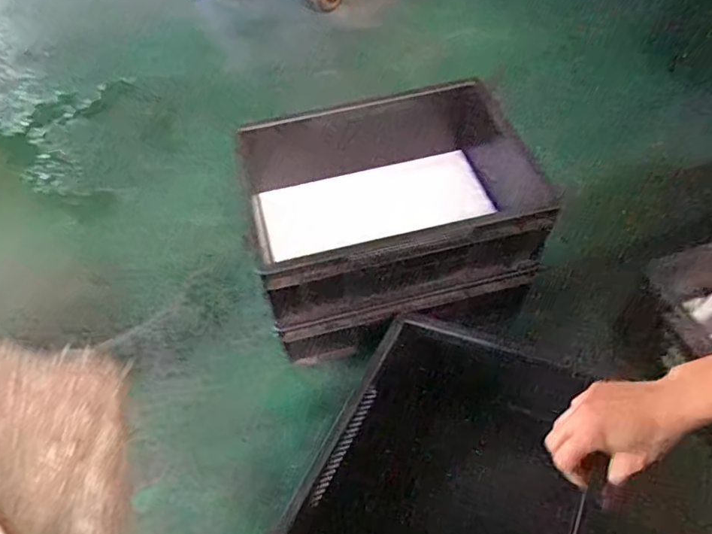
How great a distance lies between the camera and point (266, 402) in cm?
72.5

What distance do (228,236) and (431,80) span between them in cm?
91.2

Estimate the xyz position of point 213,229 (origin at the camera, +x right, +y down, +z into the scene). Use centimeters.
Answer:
(-23.4, -6.1, 89.6)

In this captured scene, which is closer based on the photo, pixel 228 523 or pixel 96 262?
pixel 228 523

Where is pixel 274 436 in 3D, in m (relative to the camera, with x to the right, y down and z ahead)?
(-0.105, 0.218, 0.699)

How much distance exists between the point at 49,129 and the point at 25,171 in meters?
0.108

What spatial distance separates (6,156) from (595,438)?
3.678 ft

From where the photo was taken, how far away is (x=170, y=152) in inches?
41.28

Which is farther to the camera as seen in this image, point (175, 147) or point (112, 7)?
point (112, 7)

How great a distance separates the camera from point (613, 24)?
0.528 meters

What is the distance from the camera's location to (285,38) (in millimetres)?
1442

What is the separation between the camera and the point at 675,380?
1.458ft

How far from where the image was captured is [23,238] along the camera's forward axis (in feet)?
3.114

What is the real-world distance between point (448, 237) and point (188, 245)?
0.476 m

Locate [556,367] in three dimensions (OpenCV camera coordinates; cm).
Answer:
(20.6, 10.3, 56.2)

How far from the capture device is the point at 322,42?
1403 millimetres

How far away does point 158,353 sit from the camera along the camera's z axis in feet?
2.464

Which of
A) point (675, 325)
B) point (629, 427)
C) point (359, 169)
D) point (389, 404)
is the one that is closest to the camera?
point (629, 427)

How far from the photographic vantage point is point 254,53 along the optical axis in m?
1.484

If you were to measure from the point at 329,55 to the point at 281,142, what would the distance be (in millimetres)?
794

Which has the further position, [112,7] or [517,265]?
[112,7]

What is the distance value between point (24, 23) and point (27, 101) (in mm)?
421

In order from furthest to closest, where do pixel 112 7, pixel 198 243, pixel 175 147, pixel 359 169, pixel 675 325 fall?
pixel 112 7
pixel 175 147
pixel 198 243
pixel 359 169
pixel 675 325
